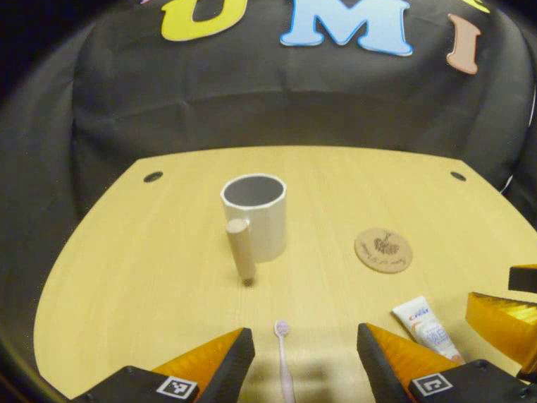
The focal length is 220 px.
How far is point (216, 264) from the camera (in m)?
0.346
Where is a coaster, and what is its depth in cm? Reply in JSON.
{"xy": [381, 247], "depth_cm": 37.1}
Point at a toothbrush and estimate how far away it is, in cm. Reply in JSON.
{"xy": [281, 327], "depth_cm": 25.9}
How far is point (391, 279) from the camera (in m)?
0.327
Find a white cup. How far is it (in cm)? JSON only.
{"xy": [253, 193], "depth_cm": 32.7}
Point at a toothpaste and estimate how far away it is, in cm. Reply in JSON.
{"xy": [426, 339], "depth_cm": 21.6}
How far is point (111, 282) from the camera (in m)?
0.291
